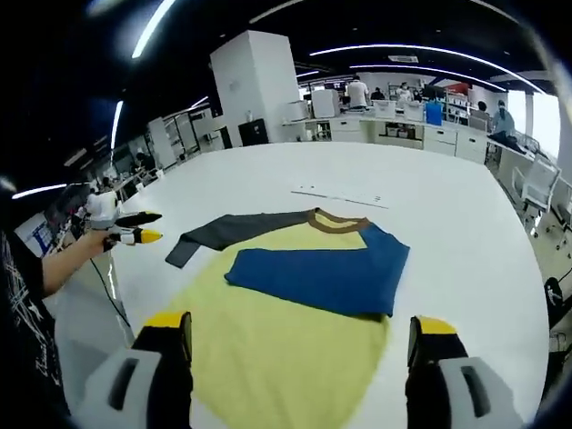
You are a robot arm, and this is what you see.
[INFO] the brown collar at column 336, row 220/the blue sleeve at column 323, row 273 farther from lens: the brown collar
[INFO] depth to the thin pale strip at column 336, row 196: 50cm
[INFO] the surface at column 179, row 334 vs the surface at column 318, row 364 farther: the surface at column 318, row 364
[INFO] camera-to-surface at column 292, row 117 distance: 251cm
